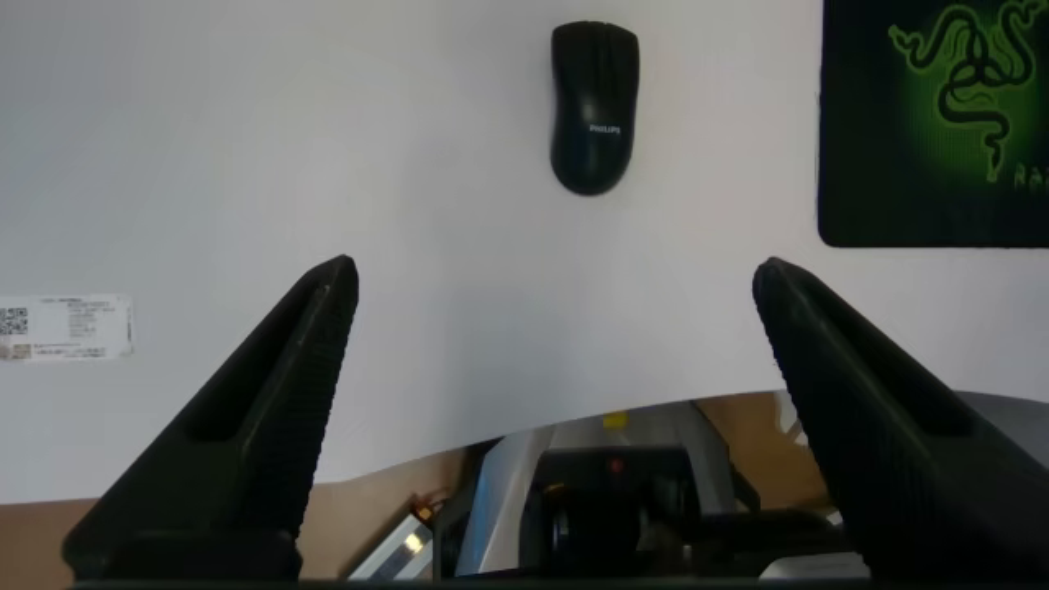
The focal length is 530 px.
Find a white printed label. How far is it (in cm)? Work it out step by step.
Position in the image: (61, 328)
Opposite edges: (65, 295), (67, 362)
Apparent size = √((67 - 65)² + (362 - 295)²) = 67 px
Actual size ≈ 4.0 cm
Distance from the camera = focal length · actual size / apparent size = 530 · 4.0 / 67 = 31.6 cm
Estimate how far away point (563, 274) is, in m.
0.36
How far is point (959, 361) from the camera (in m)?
0.43
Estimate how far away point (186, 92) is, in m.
0.32
